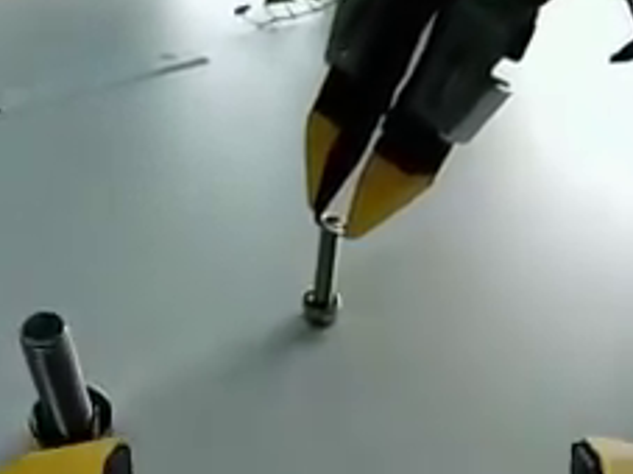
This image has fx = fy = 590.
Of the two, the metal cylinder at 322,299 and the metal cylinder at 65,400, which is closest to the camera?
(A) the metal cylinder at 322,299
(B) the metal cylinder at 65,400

B

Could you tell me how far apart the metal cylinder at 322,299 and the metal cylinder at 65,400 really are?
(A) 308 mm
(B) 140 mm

B

